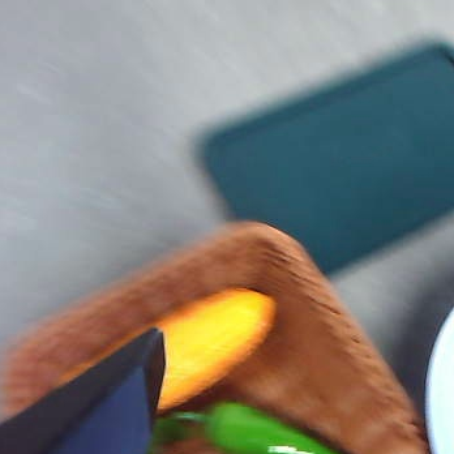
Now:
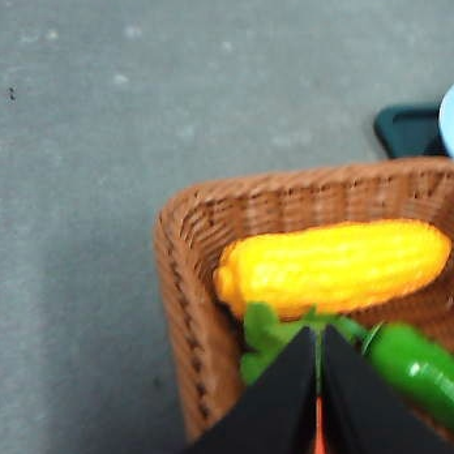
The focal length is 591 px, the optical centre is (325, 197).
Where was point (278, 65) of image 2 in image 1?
[91, 109]
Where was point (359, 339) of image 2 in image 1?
[201, 428]
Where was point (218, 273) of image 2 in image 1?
hidden
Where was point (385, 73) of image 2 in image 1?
[200, 82]
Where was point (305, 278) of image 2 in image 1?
hidden
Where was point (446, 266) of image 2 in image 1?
[274, 312]
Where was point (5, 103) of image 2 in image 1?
out of view
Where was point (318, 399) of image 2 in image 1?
on the gripper
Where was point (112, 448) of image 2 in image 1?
out of view
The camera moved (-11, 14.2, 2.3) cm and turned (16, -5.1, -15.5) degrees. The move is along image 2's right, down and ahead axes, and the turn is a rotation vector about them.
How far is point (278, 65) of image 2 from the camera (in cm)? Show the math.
In image 1: (91, 109)
Lens distortion: small
With the camera's turn undone = (91, 109) rotated by (-16, 5.1, 15.5) degrees = (161, 223)
Shift in y = 223 − 65 = 158 px
Pixels from centre = 223 − 197 = 26 px
Depth = (focal length × move down − pixels from centre × move ahead) ÷ shift = (591 × 14.2 − 26 × 2.3) ÷ 158 = (8392.2 − 59.8) ÷ 158 = 8332.4 ÷ 158 = 52.7 cm
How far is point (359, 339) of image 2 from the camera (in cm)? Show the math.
In image 1: (201, 428)
Lens distortion: small
With the camera's turn undone = (201, 428) rotated by (-16, 5.1, 15.5) degrees = (151, 594)
Shift in y = 594 − 339 = 255 px
Pixels from centre = 594 − 197 = 397 px
Depth = (focal length × move down − pixels from centre × move ahead) ÷ shift = (591 × 14.2 − 397 × 2.3) ÷ 255 = (8392.2 − 913.1) ÷ 255 = 7479.1 ÷ 255 = 29.3 cm
